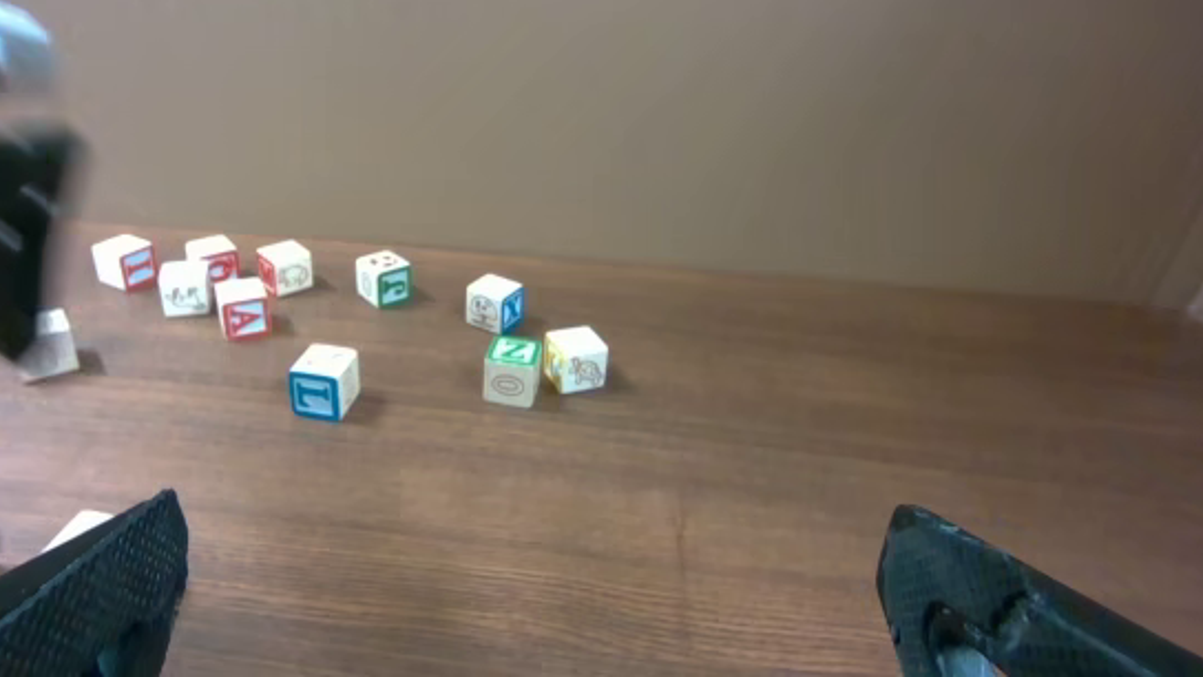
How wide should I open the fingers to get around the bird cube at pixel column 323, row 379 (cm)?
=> 4.1 centimetres
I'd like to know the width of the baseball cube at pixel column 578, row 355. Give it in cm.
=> 3.9 centimetres
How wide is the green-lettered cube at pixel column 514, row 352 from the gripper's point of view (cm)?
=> 3.2 centimetres
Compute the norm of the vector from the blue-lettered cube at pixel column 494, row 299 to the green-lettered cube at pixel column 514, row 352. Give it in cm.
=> 7.8 centimetres
